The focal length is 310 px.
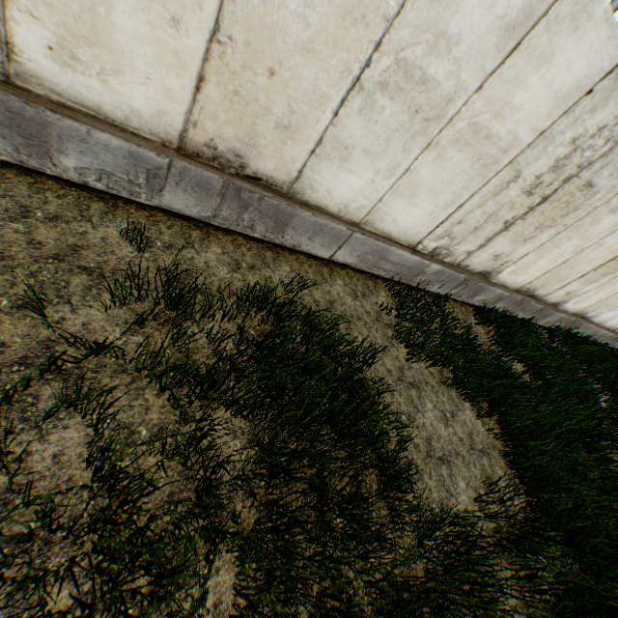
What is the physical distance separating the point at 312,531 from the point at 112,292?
2.49 m

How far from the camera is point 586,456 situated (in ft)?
18.7

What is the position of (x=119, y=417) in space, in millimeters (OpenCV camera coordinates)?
(-1409, 807, 2295)

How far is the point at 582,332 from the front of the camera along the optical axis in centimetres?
1074

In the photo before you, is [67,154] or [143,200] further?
[143,200]

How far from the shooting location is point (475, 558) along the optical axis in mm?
2955

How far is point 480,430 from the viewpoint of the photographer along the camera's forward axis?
15.6 ft

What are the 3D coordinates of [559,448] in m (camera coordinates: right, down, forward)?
(4.25, 2.37, 5.24)

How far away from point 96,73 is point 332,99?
6.46 feet

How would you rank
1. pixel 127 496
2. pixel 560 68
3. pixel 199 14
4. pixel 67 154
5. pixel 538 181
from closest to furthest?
pixel 127 496 < pixel 199 14 < pixel 67 154 < pixel 560 68 < pixel 538 181

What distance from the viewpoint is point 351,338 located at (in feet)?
14.1

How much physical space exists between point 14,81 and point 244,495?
3677 millimetres

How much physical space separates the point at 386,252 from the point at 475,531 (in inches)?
149

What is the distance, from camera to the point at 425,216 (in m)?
4.49

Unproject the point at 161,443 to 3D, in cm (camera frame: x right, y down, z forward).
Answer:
(-112, 103, 235)

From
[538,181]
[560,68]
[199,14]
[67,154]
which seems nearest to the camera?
[199,14]

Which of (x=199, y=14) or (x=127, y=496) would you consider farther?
(x=199, y=14)

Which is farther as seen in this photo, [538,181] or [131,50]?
[538,181]

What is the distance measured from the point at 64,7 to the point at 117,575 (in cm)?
355

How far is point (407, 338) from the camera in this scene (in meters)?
4.93

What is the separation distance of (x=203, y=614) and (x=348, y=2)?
428 centimetres

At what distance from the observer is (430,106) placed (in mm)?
3178

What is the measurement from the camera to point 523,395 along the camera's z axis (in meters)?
5.87
